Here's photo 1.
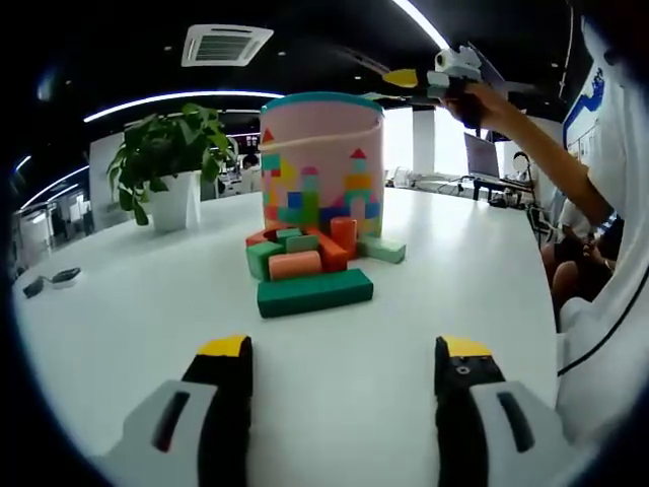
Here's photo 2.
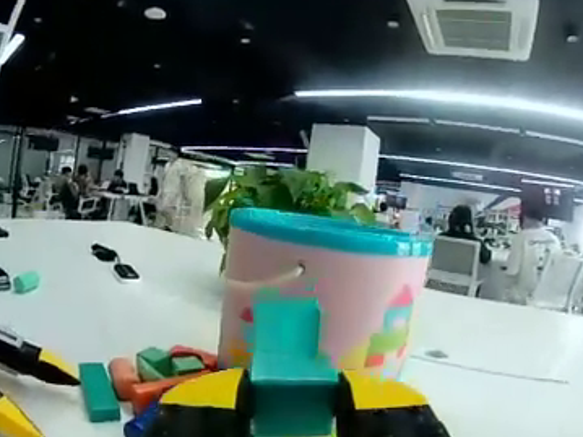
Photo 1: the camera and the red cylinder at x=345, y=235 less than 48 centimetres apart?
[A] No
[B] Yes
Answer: B
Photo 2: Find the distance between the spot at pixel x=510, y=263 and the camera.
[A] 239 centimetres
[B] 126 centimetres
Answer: A
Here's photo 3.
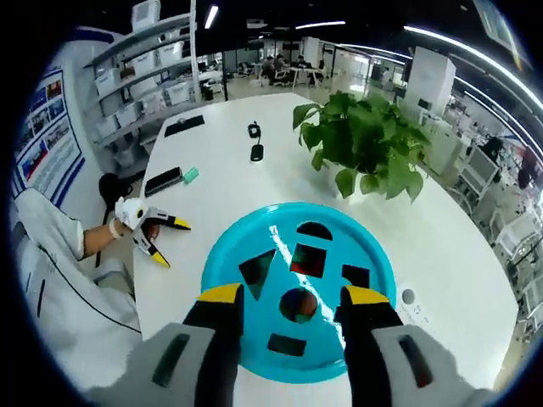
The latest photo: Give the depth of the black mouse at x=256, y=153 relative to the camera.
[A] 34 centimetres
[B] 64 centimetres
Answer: B
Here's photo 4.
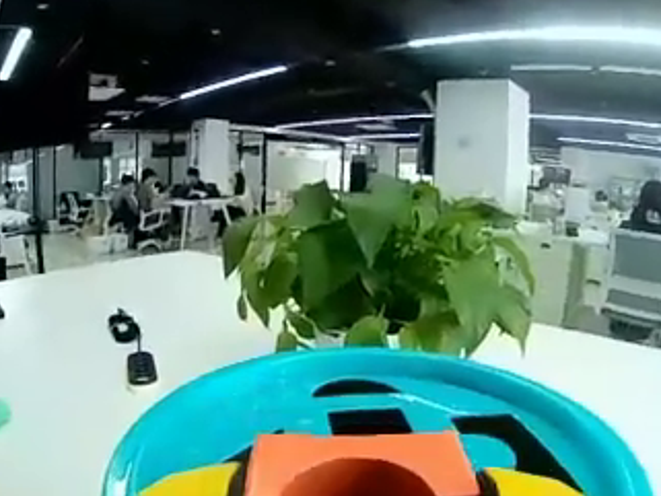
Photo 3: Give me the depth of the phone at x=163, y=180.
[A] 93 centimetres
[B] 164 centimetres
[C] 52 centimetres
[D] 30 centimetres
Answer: C
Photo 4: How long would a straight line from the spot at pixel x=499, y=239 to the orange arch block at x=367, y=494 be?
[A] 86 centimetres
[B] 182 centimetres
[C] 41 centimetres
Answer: C
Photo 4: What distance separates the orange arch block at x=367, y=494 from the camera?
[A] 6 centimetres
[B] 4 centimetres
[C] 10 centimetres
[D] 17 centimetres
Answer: C
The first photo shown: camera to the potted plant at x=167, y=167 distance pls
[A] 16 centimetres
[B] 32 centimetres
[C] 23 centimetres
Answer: B
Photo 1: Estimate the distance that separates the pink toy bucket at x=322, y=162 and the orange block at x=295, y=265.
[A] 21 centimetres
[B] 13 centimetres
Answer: B
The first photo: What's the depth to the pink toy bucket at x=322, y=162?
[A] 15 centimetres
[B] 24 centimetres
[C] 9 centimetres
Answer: B
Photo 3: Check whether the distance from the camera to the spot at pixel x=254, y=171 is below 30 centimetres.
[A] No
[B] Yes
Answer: A
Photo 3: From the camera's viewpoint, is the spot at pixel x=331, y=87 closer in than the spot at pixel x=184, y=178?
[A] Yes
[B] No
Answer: B
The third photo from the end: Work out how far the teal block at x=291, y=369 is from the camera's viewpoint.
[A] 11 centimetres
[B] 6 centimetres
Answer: A
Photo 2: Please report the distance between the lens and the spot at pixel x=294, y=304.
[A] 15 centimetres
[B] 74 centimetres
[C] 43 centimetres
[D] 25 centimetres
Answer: A
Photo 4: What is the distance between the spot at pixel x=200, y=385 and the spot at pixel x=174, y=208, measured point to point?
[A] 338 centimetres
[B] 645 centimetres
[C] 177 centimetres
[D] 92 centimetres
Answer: B
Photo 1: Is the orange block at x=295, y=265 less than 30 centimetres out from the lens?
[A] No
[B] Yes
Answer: B
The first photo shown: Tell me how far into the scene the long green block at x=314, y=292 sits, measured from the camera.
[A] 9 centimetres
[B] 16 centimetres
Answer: B
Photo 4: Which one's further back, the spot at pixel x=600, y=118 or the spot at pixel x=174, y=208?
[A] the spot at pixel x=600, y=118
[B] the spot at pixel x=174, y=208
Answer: B
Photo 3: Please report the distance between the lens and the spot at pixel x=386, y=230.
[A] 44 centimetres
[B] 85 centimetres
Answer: A
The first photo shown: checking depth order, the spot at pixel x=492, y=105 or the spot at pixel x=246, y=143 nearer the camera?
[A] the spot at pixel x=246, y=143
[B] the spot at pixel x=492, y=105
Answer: B
